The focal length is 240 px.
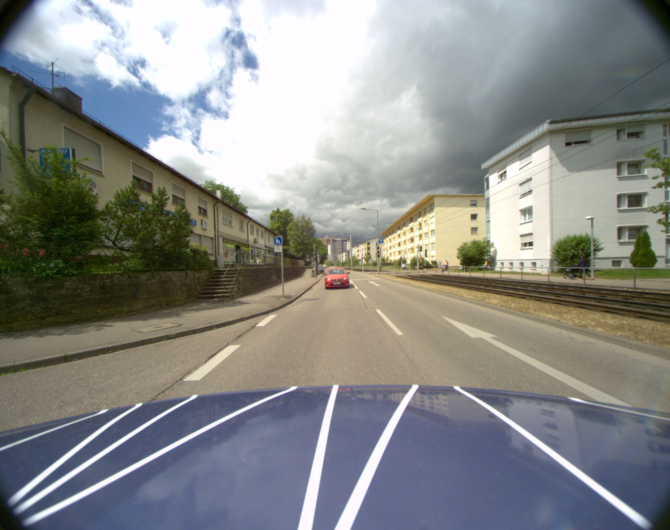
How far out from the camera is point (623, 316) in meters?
6.48

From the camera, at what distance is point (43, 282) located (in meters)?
5.76

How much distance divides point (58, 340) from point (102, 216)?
3.85m

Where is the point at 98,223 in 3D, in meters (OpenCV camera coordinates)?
(-7.02, -1.30, 6.95)

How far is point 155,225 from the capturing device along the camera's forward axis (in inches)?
324

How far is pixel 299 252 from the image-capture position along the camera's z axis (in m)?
46.8

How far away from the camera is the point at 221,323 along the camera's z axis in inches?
267

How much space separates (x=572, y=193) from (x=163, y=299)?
99.3 feet

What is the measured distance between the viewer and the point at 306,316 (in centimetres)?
804

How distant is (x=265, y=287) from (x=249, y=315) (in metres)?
9.16

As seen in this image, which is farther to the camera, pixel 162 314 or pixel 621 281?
pixel 621 281

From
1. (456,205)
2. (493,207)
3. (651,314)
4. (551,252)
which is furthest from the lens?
(456,205)

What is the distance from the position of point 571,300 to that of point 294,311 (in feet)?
36.1

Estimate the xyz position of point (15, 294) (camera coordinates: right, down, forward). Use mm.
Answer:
(-7336, 606, 5388)

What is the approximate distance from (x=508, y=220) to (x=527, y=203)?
3.68 metres

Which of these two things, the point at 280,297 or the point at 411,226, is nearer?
the point at 280,297

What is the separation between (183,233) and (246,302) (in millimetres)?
3860

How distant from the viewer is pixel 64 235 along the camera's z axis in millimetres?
6298

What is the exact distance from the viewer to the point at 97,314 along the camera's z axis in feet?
21.4

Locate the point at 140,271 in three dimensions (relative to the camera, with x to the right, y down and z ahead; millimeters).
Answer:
(-6655, 117, 7988)

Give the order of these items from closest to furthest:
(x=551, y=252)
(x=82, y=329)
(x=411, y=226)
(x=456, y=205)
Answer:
(x=82, y=329) → (x=551, y=252) → (x=456, y=205) → (x=411, y=226)

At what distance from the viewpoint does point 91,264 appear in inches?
268

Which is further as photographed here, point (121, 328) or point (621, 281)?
point (621, 281)
